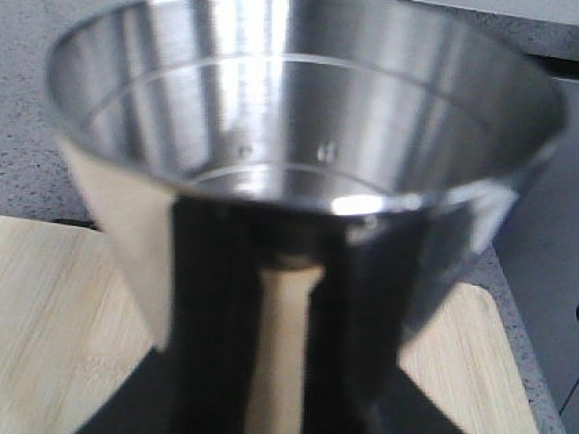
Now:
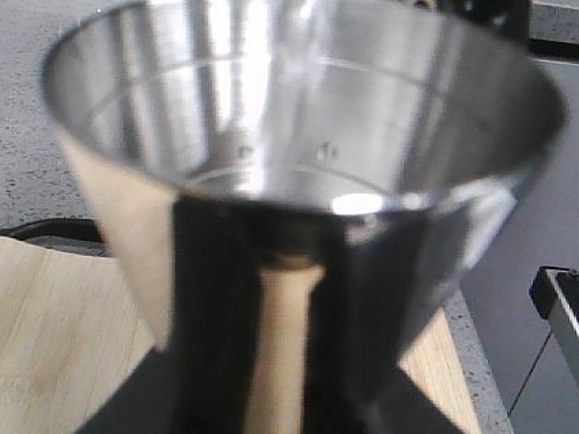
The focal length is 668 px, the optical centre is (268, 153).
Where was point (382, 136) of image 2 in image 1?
moved
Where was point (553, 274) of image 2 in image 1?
out of view
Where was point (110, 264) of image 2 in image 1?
hidden
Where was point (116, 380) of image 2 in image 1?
hidden
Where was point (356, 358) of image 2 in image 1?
on the gripper
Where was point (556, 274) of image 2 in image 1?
out of view
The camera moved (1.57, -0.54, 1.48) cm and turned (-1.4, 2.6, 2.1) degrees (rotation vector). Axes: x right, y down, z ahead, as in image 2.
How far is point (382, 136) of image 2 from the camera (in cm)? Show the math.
In image 1: it moved, so can't triangulate
Depth ≈ 12.4 cm
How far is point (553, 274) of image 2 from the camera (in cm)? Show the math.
In image 1: out of view, so can't triangulate
Depth ≈ 47.2 cm
